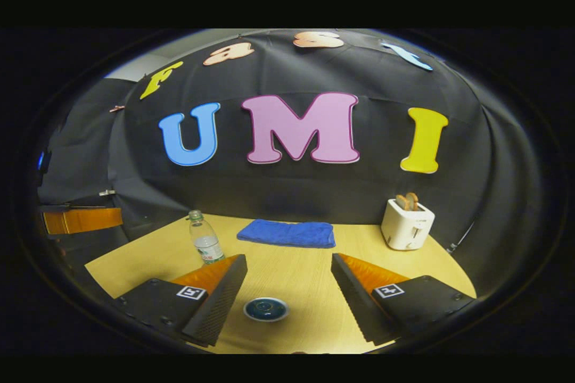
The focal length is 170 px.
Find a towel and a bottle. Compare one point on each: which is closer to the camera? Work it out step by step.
Towel: pixel (287, 233), depth: about 61.3 cm
Bottle: pixel (204, 243), depth: about 35.1 cm
Comparison: 35.1 < 61.3
Closer to the camera: bottle
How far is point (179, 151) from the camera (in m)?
0.636
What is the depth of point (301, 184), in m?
0.626
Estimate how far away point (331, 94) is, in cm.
45.1
